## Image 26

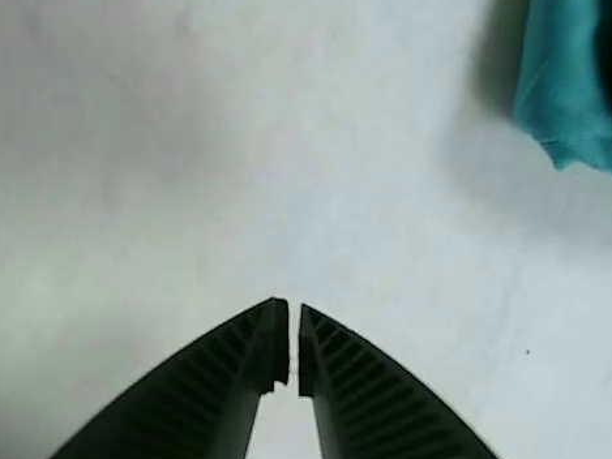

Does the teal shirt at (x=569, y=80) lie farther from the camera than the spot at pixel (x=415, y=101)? No.
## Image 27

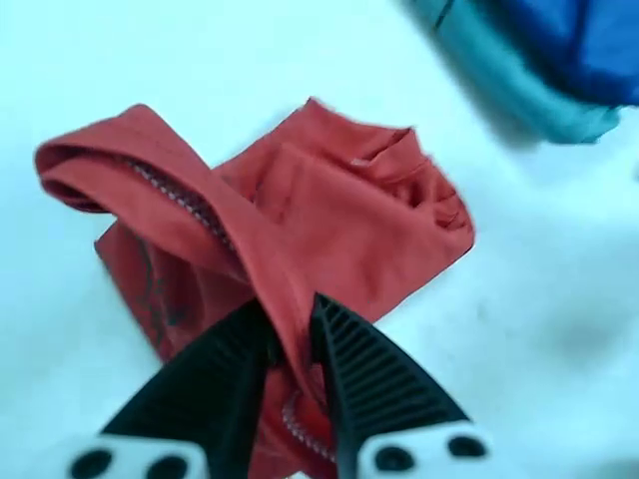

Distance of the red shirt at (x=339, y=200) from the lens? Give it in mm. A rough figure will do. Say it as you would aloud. Two hundred twenty-one millimetres.
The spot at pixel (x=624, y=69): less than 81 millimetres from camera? No.
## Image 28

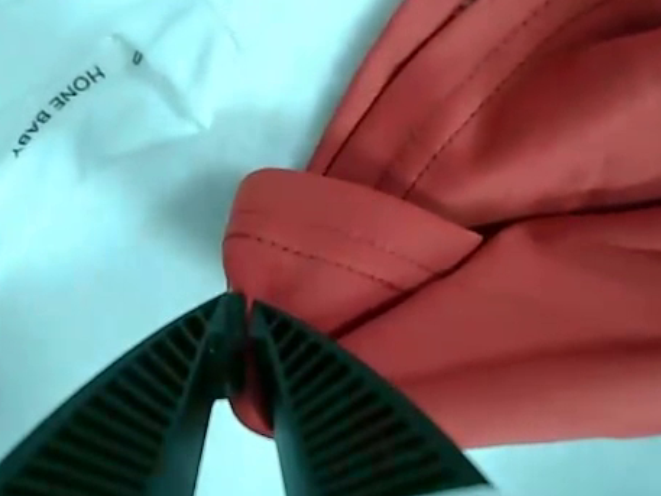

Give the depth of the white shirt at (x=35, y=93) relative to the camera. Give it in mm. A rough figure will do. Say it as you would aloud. One hundred thirty-one millimetres.
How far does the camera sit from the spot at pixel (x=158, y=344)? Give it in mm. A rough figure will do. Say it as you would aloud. One hundred thirteen millimetres.
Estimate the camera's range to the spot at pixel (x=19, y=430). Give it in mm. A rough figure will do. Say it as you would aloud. One hundred eighty-one millimetres.
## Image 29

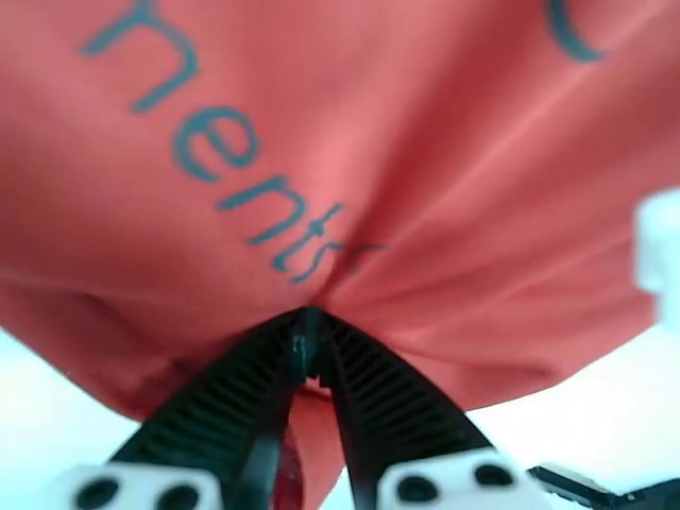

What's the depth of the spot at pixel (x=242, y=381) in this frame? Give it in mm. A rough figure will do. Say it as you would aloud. One hundred millimetres.
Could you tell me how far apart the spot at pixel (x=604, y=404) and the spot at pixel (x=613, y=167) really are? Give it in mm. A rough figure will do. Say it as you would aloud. Ninety-two millimetres.
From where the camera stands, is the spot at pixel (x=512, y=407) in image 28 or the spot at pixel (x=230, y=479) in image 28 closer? The spot at pixel (x=512, y=407) in image 28.
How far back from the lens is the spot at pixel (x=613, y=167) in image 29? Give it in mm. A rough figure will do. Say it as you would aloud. One hundred eleven millimetres.
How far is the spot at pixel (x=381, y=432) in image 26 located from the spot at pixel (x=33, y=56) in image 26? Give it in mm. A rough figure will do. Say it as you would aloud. One hundred thirty-eight millimetres.
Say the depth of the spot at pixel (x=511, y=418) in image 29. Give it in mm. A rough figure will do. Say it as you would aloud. One hundred sixty-three millimetres.
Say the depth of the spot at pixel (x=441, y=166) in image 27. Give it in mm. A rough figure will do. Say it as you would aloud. Two hundred forty-four millimetres.
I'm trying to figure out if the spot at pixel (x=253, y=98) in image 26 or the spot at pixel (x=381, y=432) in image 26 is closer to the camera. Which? The spot at pixel (x=381, y=432) in image 26.
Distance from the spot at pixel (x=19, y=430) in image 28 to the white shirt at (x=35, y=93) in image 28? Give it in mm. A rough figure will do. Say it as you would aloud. One hundred one millimetres.
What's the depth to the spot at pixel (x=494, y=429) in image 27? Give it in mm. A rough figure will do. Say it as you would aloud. Two hundred fifty millimetres.
